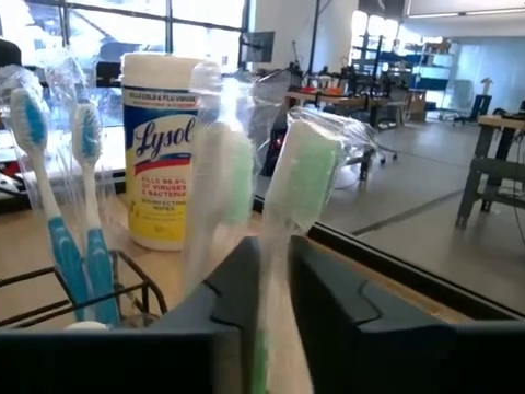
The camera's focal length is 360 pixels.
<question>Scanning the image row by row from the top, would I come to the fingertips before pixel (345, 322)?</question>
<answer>Yes</answer>
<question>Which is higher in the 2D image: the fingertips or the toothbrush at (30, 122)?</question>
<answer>The toothbrush at (30, 122)</answer>
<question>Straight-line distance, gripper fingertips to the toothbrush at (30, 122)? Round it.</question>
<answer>Approximately 13 cm</answer>
